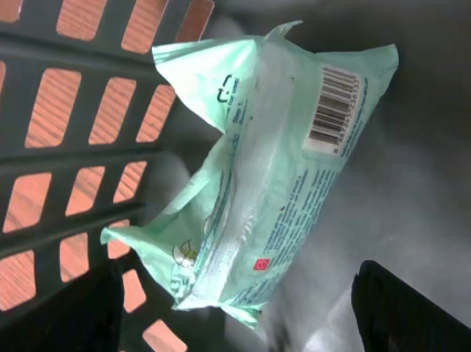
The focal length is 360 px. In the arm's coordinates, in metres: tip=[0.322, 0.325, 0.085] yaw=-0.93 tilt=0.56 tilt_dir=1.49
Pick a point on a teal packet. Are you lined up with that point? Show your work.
Teal packet: pixel (288, 99)
Spot straight below the gripper: (266, 248)
Gap right in the picture ≈ 0.006 m
Gap up in the picture ≈ 0.049 m
Picture right, in the arm's axes = (cos(yaw), sin(yaw)) = (cos(-0.93), sin(-0.93)) = (0.598, -0.802)
Picture up, in the arm's axes = (-sin(yaw), cos(yaw)) = (0.802, 0.598)
Move = gap right · picture right + gap up · picture up = 0.006 · (0.598, -0.802) + 0.049 · (0.802, 0.598) = (0.043, 0.024) m
New position = tip + move = (0.322, 0.325) + (0.043, 0.024) = (0.365, 0.349) m
Distance to move = √(0.043² + 0.024²) = 0.049 m
Lined up (within 0.02 m)? 0.049 ≥ 0.02, so no
